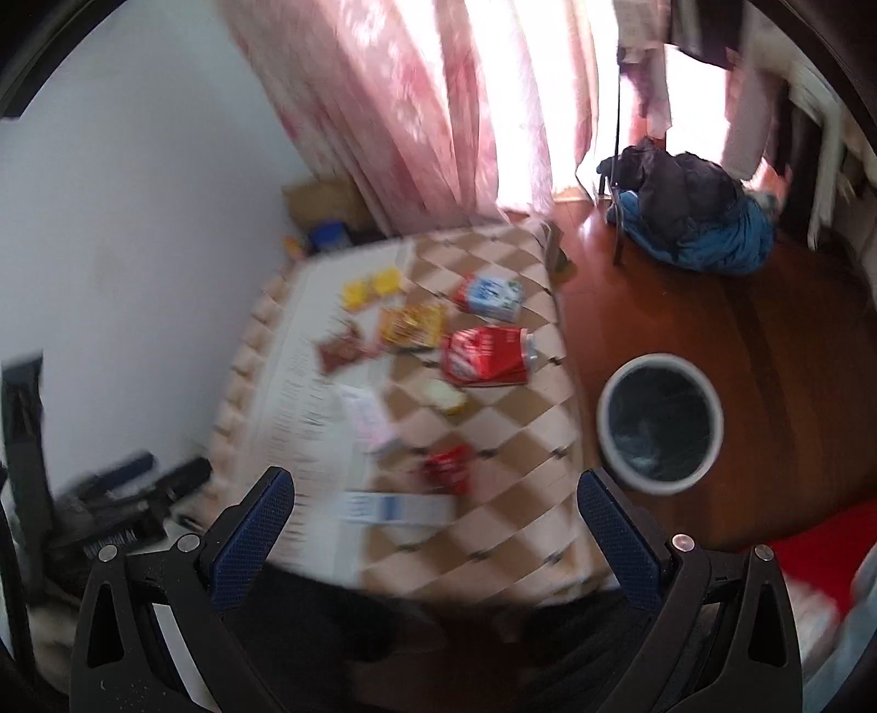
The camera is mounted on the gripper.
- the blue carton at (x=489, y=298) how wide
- around 6.3 centimeters
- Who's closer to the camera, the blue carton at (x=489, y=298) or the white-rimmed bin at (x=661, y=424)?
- the blue carton
